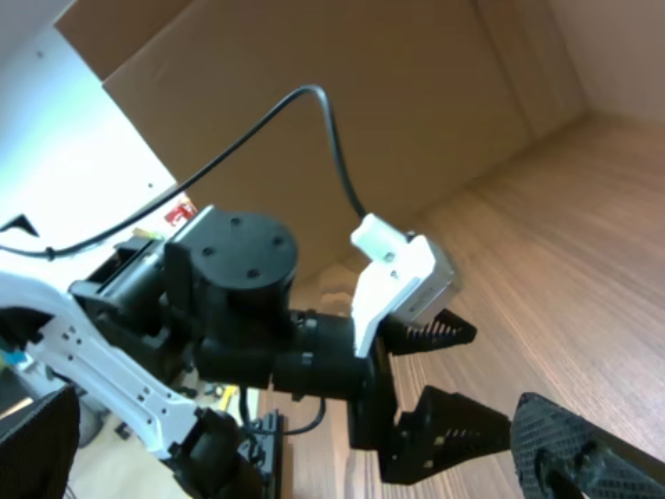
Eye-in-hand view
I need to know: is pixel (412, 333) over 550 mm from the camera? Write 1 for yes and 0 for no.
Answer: 0
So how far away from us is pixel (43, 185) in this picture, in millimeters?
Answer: 1901 mm
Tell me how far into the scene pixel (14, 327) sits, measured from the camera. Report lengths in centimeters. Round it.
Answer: 42 cm
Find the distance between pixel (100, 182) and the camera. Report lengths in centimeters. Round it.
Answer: 193 cm
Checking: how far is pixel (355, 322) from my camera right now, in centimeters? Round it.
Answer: 29 cm
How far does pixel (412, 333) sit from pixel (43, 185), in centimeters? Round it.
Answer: 208 cm
